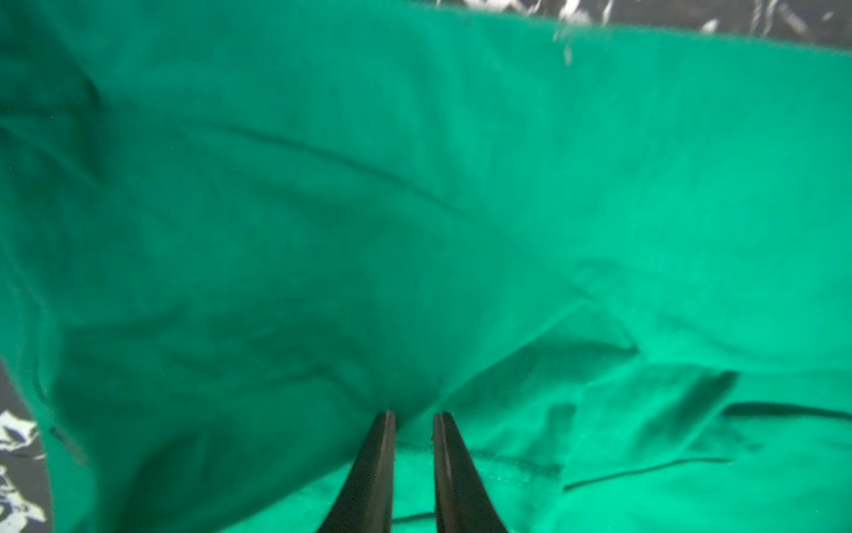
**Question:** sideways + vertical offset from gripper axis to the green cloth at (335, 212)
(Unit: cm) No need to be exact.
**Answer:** Left: 3 cm; up: 6 cm.

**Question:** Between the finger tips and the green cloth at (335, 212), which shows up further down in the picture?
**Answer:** The finger tips.

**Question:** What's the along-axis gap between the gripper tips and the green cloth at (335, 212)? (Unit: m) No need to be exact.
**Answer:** 0.03 m.

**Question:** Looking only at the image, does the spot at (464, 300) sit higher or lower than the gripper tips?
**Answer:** Higher.

